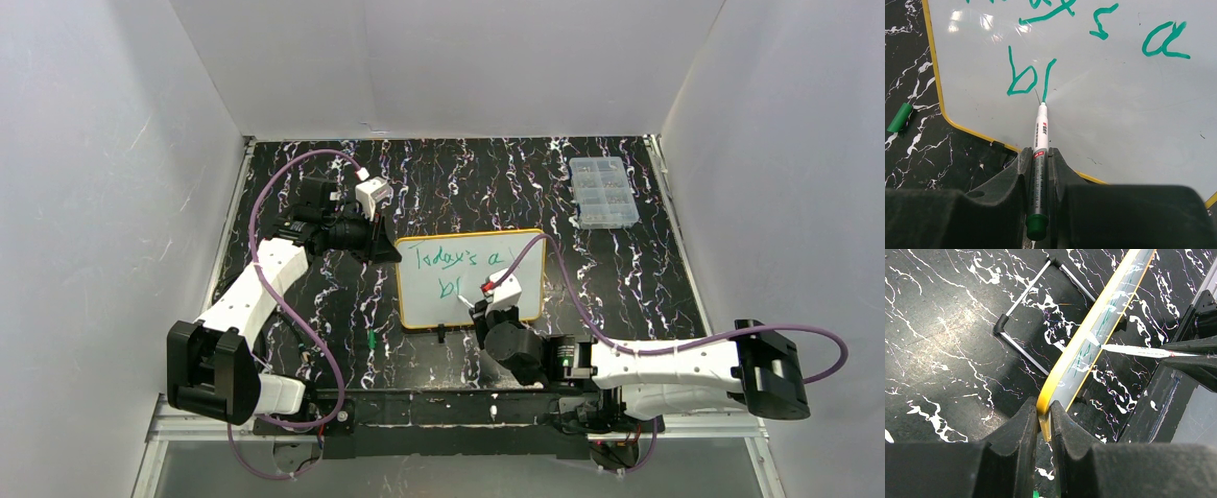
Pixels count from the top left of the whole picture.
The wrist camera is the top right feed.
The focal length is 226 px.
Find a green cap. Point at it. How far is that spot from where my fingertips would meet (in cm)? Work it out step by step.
Where the fingertips would meet: pixel (1040, 153), depth ~ 14.9 cm
Green cap: pixel (900, 117), depth ~ 29.1 cm
Forward = object depth - fingertip depth = 29.1 - 14.9 = 14.2 cm
Right of the fingertips ~ -19.0 cm
Down from the fingertips ~ -3.0 cm
Total distance = sqrt(forward**2 + right**2 + down**2) = sqrt(14.2**2 + (-19.0)**2 + (-3.0)**2) = 23.9 cm
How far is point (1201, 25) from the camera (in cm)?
13.4
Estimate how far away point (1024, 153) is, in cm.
13.0
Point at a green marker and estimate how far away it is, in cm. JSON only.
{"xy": [1042, 124], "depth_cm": 17.0}
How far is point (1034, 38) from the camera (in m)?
0.176
